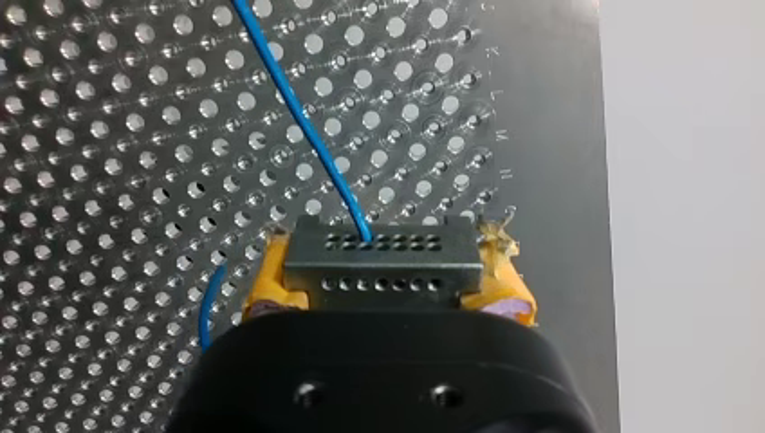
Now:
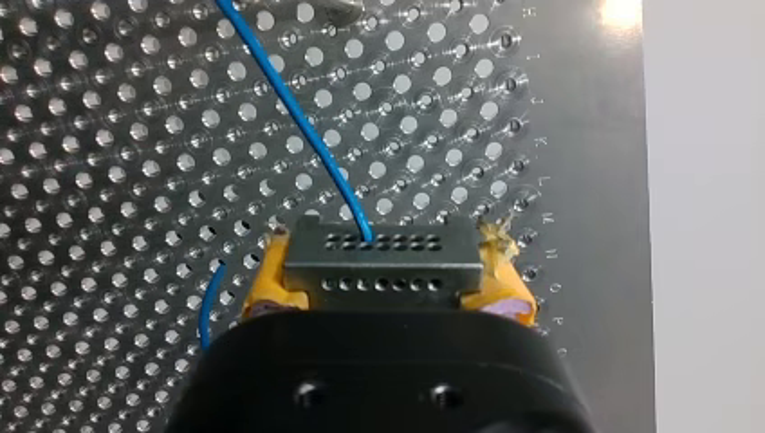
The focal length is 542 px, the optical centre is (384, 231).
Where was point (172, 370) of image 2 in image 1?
[174, 362]
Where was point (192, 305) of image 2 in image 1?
[193, 297]
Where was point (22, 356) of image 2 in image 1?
[21, 351]
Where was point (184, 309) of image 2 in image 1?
[186, 301]
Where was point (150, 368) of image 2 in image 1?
[152, 361]
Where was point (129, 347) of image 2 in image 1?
[130, 340]
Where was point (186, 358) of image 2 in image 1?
[189, 349]
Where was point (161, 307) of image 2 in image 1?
[162, 300]
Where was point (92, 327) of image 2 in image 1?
[92, 321]
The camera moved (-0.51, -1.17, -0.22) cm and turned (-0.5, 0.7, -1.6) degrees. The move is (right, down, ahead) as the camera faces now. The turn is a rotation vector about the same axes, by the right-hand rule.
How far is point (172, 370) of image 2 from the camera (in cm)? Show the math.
Same point in image 1: (174, 362)
Lens distortion: small
Without the rotation = (174, 362) rotated by (0.5, -0.7, 1.6) degrees = (163, 352)
Disparity in y = 352 − 370 = -18 px
Pixels from centre = 352 − 231 = 121 px
Depth = (focal length × move down − pixels from centre × move ahead) / disparity = (542 × (-1.17) − 121 × (-0.22)) / (-18) = (-634.14 − (-26.62)) / (-18) = -607.52 / (-18) = 33.8 cm
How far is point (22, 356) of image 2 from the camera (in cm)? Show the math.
Same point in image 1: (21, 351)
Lens distortion: small
Without the rotation = (21, 351) rotated by (0.5, -0.7, 1.6) degrees = (9, 337)
Disparity in y = 337 − 356 = -19 px
Pixels from centre = 337 − 231 = 106 px
Depth = (focal length × move down − pixels from centre × move ahead) / disparity = (542 × (-1.17) − 106 × (-0.22)) / (-19) = (-634.14 − (-23.32)) / (-19) = -610.82 / (-19) = 32.1 cm
